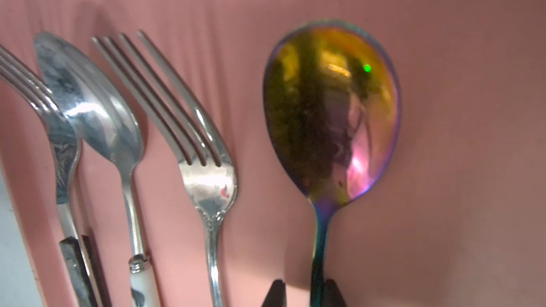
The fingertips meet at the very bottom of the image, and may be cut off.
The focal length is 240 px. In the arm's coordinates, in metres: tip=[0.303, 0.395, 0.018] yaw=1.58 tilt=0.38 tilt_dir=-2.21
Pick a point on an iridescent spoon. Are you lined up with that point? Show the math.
Iridescent spoon: pixel (331, 110)
Spot straight below the gripper: (307, 286)
Gap right in the picture ~ 0.010 m
Gap up in the picture ~ 0.067 m
Picture right, in the arm's axes = (cos(yaw), sin(yaw)) = (cos(1.58), sin(1.58)) = (-0.009, 1.000)
Picture up, in the arm's axes = (-sin(yaw), cos(yaw)) = (-1.000, -0.009)
Move = gap right * picture right + gap up * picture up = 0.010 * (-0.009, 1.000) + 0.067 * (-1.000, -0.009) = (-0.067, 0.009) m
Goal = tip + move = (0.303, 0.395) + (-0.067, 0.009) = (0.236, 0.404) m
Distance to move = sqrt((-0.067)**2 + 0.009**2) = 0.068 m
Lined up (within 0.02 m)? 0.068 >= 0.02, so no
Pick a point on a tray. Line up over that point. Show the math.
Tray: pixel (496, 129)
Spot straight below the gripper: (307, 286)
Gap right in the picture ~ 0.055 m
Gap up in the picture ~ 0.063 m
Picture right, in the arm's axes = (cos(yaw), sin(yaw)) = (cos(1.58), sin(1.58)) = (-0.009, 1.000)
Picture up, in the arm's axes = (-sin(yaw), cos(yaw)) = (-1.000, -0.009)
Move = gap right * picture right + gap up * picture up = 0.055 * (-0.009, 1.000) + 0.063 * (-1.000, -0.009) = (-0.063, 0.054) m
Goal = tip + move = (0.303, 0.395) + (-0.063, 0.054) = (0.240, 0.449) m
Distance to move = sqrt((-0.063)**2 + 0.054**2) = 0.083 m
Lined up before the move (within 0.02 m)? 0.083 >= 0.02, so no
